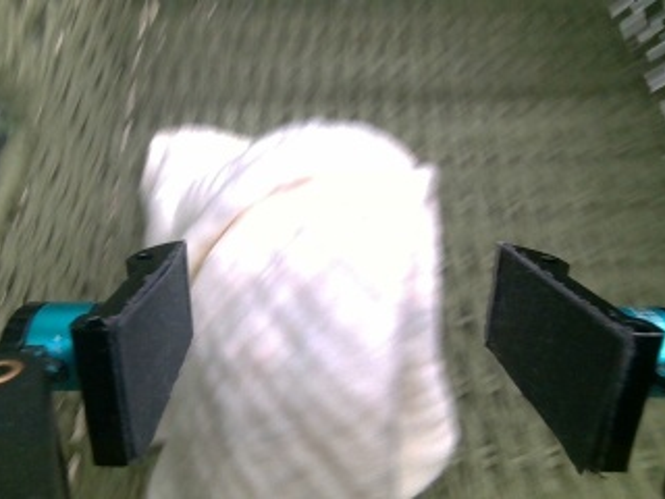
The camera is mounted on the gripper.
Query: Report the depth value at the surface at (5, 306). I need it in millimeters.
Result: 110
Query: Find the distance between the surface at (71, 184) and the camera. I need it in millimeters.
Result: 148
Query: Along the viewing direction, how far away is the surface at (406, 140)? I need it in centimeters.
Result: 20.4
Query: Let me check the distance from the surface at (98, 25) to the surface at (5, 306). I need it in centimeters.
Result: 12.1
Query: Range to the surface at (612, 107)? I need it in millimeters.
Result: 216
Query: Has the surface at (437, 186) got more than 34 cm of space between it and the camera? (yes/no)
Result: no
